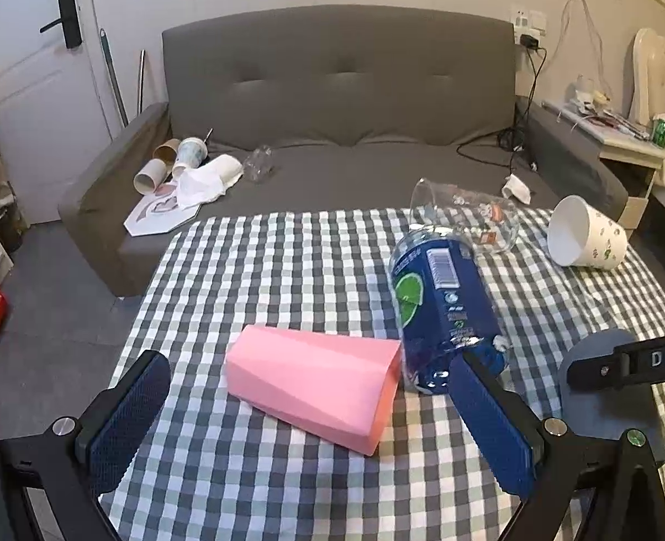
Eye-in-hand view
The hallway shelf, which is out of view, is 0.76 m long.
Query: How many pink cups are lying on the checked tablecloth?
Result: Just one
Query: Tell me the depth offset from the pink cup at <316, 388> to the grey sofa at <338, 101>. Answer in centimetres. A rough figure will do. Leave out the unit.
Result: 77
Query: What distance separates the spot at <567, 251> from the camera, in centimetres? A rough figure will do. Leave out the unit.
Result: 29
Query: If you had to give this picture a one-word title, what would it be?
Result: Clutter
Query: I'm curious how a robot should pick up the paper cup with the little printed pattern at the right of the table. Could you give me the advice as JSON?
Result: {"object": "patterned paper cup", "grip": "light squeeze around the sides", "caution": "too much force could crush it"}
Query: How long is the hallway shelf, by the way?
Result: The hallway shelf is 0.76 m long.
